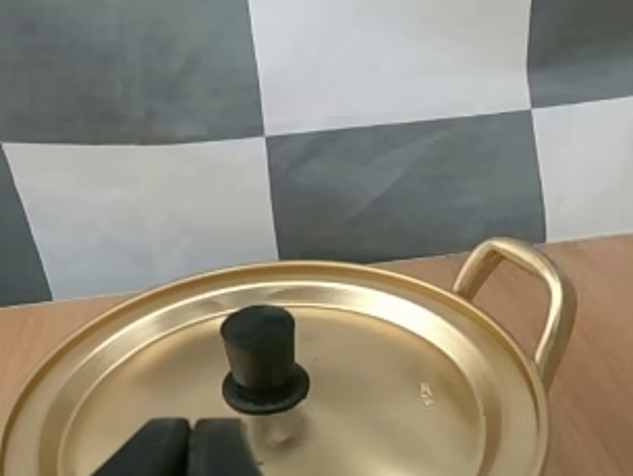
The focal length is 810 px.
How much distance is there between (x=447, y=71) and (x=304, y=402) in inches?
10.51

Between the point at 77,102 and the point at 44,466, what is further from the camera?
the point at 77,102

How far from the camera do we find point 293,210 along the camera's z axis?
46.4 centimetres

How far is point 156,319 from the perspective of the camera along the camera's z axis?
304 millimetres

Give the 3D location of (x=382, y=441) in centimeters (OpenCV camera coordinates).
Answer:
(1.9, 6.0, 23.9)

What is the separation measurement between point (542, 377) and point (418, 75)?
0.242 m

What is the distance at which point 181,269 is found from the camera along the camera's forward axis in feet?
1.606

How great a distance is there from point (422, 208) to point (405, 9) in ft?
0.367

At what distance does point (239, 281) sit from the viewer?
1.061ft

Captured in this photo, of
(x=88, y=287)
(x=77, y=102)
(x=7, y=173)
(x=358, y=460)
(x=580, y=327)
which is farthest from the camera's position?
(x=88, y=287)

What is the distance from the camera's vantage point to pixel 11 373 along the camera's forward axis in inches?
15.62

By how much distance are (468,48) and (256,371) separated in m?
0.282

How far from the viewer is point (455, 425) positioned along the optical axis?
0.247 meters

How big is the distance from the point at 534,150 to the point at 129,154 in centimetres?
23.3

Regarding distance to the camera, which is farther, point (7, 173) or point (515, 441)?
point (7, 173)

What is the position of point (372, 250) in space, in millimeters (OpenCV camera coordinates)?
(32, 7, 472)

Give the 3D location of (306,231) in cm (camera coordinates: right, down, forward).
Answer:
(-0.7, -0.3, 46.8)

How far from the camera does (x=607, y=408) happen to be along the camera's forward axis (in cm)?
34.8

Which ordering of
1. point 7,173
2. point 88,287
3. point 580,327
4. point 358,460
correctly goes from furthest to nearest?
point 88,287 > point 7,173 > point 580,327 > point 358,460

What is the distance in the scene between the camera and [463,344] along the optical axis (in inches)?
11.04

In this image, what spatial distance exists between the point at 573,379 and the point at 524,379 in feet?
0.397

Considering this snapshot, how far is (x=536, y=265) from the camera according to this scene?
0.273m

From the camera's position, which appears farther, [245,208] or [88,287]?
[88,287]
